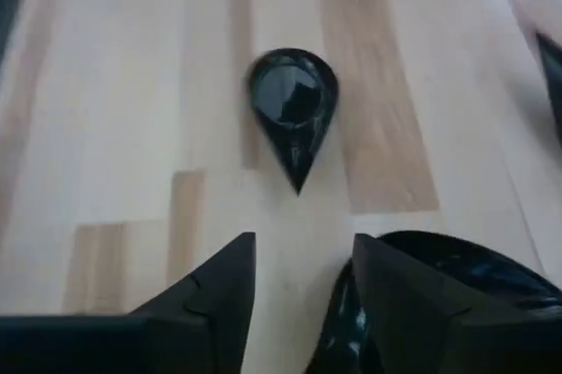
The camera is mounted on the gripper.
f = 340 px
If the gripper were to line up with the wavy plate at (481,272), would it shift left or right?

Right

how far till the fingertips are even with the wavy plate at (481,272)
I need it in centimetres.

Around 1.0cm

